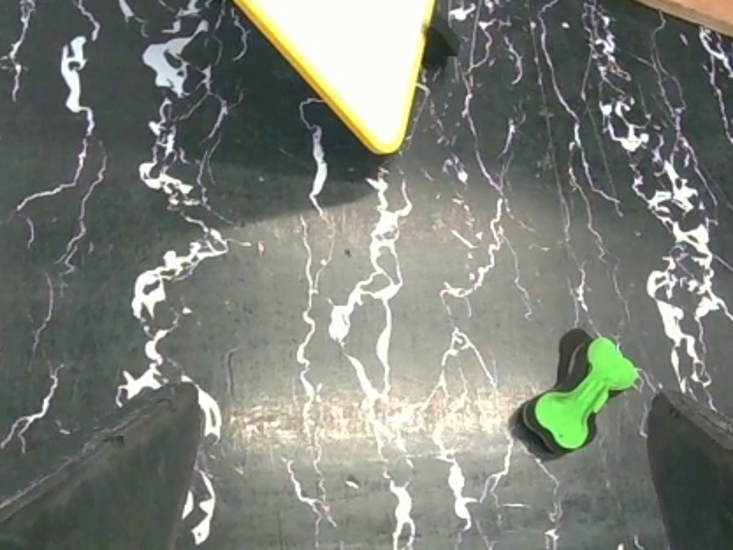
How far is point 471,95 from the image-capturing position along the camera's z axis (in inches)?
20.42

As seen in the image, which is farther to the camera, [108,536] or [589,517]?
[589,517]

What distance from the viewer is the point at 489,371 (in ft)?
1.470

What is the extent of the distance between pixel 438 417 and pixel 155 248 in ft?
0.609

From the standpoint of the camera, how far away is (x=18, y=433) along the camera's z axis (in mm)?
389

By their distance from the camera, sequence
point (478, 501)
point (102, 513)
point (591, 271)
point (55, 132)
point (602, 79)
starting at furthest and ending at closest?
point (602, 79) → point (591, 271) → point (55, 132) → point (478, 501) → point (102, 513)

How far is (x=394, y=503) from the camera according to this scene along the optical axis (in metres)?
0.409

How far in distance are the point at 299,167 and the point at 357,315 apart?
0.100 m

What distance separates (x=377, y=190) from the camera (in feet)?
1.569

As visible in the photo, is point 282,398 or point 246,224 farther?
point 246,224

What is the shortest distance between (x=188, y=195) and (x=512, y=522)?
263 mm

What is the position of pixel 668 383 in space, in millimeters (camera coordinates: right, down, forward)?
(193, 69, 467)

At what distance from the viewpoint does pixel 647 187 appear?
52.1cm

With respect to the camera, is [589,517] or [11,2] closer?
[589,517]

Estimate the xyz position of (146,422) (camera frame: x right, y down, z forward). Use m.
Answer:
(-0.035, 0.024, 0.126)

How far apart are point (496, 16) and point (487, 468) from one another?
12.66 inches

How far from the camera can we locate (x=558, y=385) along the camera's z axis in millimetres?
452

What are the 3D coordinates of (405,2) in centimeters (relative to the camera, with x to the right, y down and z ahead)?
(2.6, -17.0, 48.1)

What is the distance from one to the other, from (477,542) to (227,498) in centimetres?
13.7

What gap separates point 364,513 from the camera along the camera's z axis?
404 mm

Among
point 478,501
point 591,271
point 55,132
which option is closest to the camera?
point 478,501

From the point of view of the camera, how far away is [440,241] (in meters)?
0.473

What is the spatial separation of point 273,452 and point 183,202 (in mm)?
153
